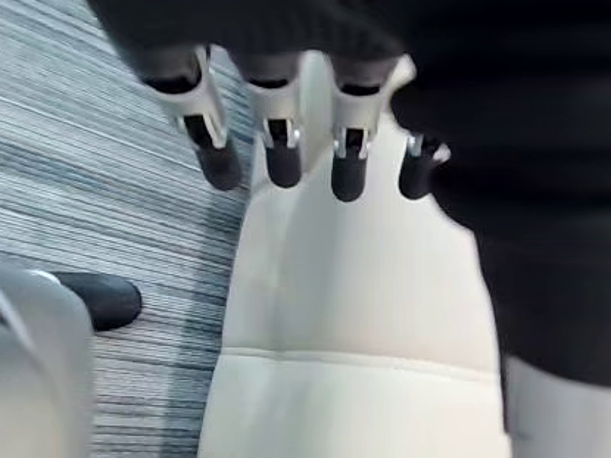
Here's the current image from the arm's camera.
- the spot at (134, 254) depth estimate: 568 millimetres.
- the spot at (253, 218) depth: 538 millimetres.
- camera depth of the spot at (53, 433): 135 millimetres.
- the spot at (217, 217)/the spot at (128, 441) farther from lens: The spot at (217, 217).
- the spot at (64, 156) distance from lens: 553 millimetres.
